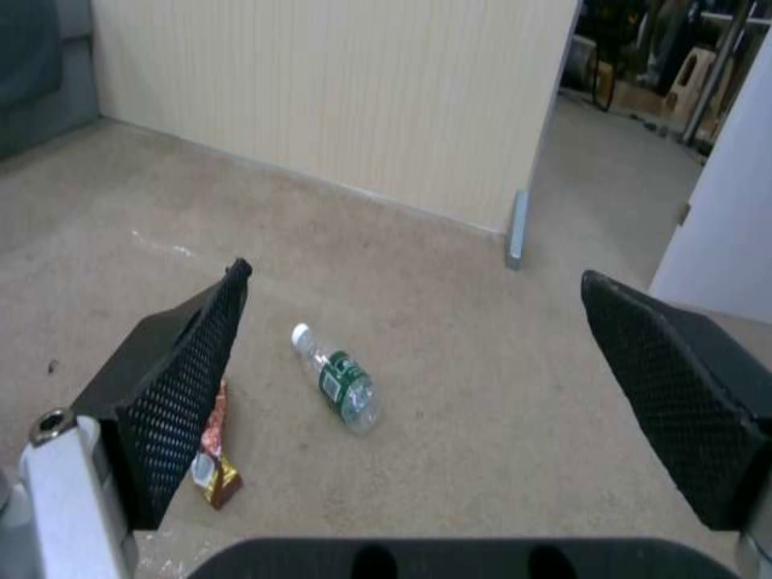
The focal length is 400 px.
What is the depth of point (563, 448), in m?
0.62
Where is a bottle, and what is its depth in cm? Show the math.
Pixel: (342, 385)
Edges: (318, 386), (355, 361)
Size in pixels = √((355 - 318)² + (386 - 361)²) = 45 px
Actual size ≈ 6.1 cm
Depth = focal length · actual size / size in pixels = 400 · 6.1 / 45 = 54.2 cm
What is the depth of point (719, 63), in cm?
258.2
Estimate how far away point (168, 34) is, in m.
1.04
